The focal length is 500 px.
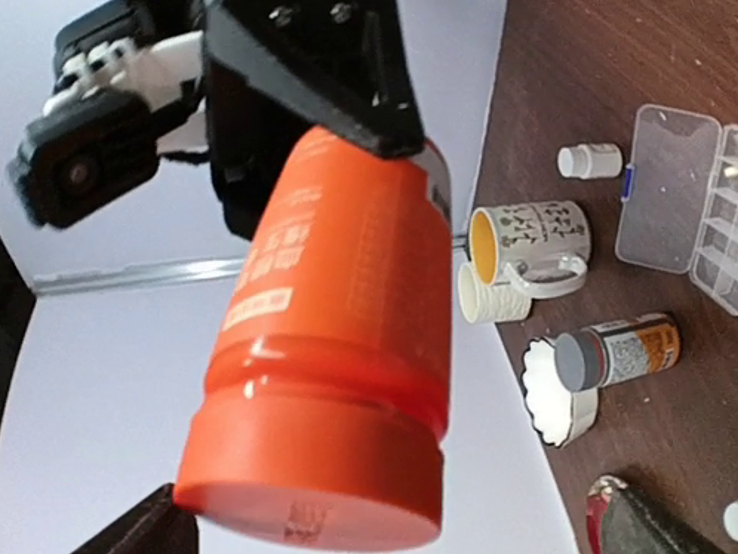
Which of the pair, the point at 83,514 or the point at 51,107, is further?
the point at 83,514

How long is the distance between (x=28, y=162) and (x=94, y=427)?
79.6 cm

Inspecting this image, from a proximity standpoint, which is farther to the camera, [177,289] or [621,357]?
[177,289]

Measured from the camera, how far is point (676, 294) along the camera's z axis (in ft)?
1.249

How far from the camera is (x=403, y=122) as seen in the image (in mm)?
127

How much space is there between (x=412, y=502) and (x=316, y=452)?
0.74 inches

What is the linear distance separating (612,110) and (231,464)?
1.598 ft

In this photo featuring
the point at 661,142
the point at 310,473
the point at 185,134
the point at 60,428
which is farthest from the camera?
the point at 60,428

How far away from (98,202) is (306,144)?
0.269 feet

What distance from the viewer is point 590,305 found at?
1.750ft

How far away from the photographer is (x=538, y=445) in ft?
2.417

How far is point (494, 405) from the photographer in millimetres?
790

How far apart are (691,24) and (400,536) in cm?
41.1

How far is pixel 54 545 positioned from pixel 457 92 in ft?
3.301

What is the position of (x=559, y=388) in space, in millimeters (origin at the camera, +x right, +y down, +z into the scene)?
(248, 148, 610)

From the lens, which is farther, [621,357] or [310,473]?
[621,357]

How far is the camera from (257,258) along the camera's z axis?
4.27 inches

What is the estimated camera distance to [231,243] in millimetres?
983

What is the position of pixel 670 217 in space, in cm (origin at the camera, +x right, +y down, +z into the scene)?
(23.1, -4.5, 33.4)

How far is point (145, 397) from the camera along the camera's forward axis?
80.9 centimetres

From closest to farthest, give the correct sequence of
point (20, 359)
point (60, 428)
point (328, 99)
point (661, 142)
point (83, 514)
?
point (328, 99), point (661, 142), point (83, 514), point (60, 428), point (20, 359)

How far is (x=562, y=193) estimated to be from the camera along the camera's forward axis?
0.568 meters

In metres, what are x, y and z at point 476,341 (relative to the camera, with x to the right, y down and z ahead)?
(0.192, 0.116, 0.878)
